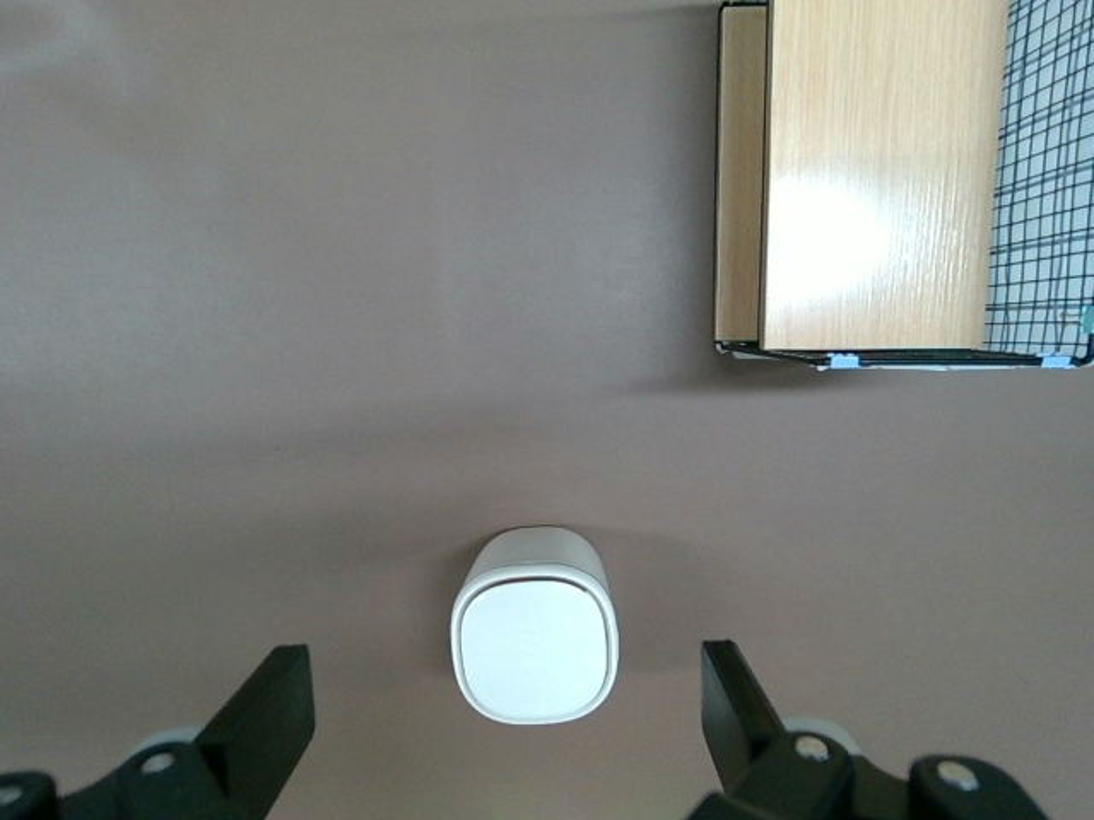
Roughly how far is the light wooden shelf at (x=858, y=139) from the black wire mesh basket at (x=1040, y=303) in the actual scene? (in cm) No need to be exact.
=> 16
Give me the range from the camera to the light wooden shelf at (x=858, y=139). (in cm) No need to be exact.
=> 45
